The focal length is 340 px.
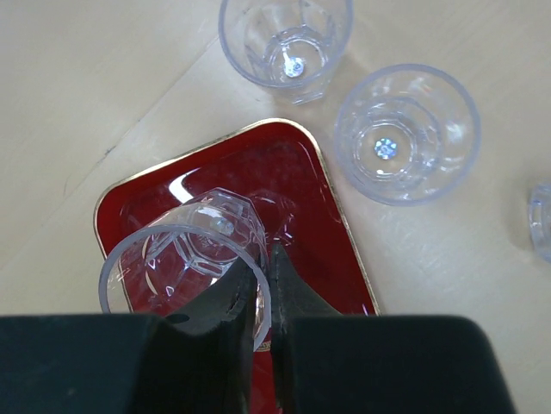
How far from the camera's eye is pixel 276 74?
0.230m

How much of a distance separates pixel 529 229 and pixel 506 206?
2.0 centimetres

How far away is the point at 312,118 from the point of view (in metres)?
0.229

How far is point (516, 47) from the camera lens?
0.204 meters

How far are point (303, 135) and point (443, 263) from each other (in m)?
0.123

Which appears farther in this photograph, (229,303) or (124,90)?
(124,90)

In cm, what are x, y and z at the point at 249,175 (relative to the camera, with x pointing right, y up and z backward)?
(-1.9, 2.3, -23.1)

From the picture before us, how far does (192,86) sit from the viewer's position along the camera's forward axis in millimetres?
241

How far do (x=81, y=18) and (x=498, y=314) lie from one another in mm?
360

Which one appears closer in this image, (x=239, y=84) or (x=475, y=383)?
(x=475, y=383)

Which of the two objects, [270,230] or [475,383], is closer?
[475,383]

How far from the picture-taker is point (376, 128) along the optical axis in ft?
0.727

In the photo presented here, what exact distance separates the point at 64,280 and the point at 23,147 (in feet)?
0.366

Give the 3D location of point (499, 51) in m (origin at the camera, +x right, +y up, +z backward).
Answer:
(0.136, 0.097, -0.206)

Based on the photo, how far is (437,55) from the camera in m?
0.212

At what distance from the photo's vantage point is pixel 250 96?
0.235m

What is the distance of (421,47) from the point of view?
0.701ft

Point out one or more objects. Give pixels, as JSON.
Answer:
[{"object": "sixth glass", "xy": [542, 222]}]
